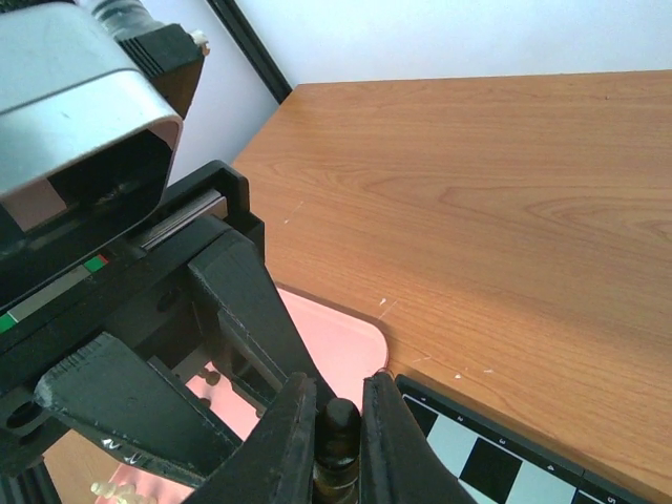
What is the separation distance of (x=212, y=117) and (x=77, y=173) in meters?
0.737

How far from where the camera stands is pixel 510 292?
14.02 inches

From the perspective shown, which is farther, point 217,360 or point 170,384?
point 217,360

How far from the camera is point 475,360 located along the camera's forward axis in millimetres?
337

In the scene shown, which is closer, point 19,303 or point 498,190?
point 19,303

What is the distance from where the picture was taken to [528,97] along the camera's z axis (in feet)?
1.564

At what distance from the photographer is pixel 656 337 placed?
287mm

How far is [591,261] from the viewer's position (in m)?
0.338

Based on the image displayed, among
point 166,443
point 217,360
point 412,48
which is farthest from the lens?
point 412,48

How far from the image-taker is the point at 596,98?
0.430 m

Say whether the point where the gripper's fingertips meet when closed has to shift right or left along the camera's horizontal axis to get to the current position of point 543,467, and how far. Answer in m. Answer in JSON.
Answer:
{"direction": "right", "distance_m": 0.132}

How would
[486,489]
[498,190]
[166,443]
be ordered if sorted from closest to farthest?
[166,443], [486,489], [498,190]

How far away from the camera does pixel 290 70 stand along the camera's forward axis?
0.765 metres

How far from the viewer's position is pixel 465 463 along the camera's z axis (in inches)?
11.18

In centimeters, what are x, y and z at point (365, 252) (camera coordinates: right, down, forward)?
(3.3, 0.2, 45.9)

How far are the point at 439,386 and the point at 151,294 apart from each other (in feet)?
0.933

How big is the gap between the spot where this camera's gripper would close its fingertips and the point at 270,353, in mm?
25

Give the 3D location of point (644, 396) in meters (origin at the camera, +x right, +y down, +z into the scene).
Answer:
(0.206, 0.097, 0.272)

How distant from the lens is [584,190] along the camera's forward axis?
0.377 meters

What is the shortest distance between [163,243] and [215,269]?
0.019 m

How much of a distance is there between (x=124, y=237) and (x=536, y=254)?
0.345 metres

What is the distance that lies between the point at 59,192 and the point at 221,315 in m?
0.054

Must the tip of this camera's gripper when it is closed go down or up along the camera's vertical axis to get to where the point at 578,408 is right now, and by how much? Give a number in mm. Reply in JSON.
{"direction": "down", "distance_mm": 77}

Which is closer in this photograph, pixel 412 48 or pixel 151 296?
pixel 151 296

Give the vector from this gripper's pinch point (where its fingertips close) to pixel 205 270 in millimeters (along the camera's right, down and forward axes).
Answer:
(-37, -29, 17)

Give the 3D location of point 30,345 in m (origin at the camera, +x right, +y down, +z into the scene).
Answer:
(-0.069, 0.021, 0.091)

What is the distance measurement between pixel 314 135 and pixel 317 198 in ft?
0.486
